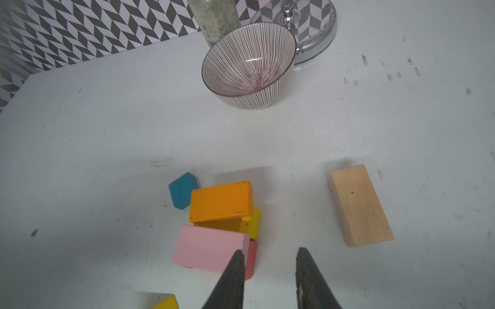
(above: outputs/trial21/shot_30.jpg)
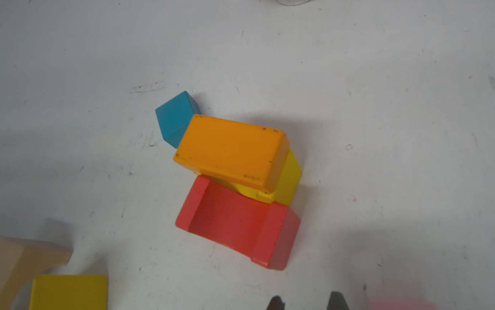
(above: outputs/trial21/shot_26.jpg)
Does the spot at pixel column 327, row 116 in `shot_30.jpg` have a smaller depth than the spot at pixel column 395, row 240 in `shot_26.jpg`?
nope
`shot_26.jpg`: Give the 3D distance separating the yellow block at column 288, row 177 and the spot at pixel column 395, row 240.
6.7 cm
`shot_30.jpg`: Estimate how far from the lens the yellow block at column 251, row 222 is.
15.8 cm
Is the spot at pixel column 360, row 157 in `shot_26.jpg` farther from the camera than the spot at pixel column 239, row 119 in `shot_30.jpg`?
nope
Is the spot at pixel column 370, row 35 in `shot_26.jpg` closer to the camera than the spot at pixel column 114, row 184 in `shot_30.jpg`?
yep
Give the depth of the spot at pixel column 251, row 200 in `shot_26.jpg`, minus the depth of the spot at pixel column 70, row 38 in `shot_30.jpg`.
-24.0 cm
